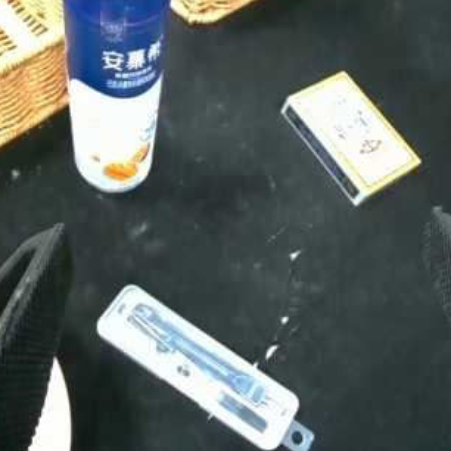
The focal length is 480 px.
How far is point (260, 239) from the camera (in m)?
0.330
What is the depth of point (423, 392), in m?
0.309
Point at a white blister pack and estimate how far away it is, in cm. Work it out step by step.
Pixel: (148, 332)
Edges: (110, 306), (310, 444)
Apparent size = √((310 − 110)² + (444 − 306)²) = 243 px
Physical size ≈ 14.5 cm
Distance from the camera = focal length × physical size ÷ apparent size = 480 × 14.5 ÷ 243 = 28.6 cm
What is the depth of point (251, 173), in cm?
35.0
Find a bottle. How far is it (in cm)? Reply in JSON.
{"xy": [115, 15], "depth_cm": 19.0}
